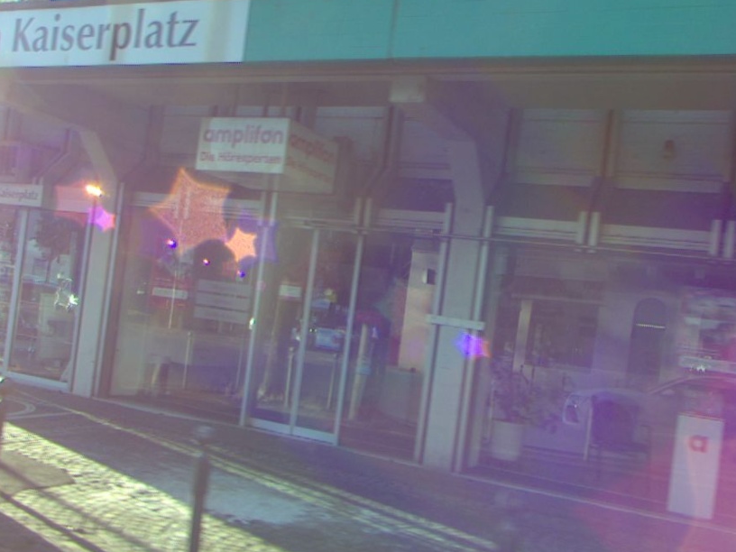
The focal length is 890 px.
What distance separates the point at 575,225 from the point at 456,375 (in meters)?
1.80

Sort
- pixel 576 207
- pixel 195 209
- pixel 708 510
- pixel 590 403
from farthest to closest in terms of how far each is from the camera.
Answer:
pixel 590 403 → pixel 195 209 → pixel 576 207 → pixel 708 510

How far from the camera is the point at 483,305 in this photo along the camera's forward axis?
8825 mm

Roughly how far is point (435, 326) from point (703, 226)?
8.60 feet

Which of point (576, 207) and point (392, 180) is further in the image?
point (392, 180)

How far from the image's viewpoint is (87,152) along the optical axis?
10.6 meters

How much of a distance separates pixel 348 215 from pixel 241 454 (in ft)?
9.06

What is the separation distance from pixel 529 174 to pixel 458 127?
1.70 m

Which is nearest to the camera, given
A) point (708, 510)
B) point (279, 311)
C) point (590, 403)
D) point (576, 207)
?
point (708, 510)

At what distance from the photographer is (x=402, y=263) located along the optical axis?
657 inches

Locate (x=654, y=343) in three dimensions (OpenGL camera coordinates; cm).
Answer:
(410, -94, -1307)

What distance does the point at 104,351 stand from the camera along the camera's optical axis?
35.3 feet

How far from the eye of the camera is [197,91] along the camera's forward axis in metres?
9.64

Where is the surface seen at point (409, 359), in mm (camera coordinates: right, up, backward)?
(438, -882, -9757)

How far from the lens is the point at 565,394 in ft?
31.7

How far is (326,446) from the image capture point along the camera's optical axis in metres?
9.53

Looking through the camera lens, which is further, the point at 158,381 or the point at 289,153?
the point at 158,381

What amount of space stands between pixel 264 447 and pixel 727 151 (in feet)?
17.2

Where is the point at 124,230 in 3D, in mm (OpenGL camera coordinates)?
(-3010, 541, -10829)

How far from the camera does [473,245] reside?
8.91m

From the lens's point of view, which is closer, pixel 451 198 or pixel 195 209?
pixel 451 198

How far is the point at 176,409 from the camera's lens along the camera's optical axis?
1076 centimetres

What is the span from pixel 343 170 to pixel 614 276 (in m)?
7.03
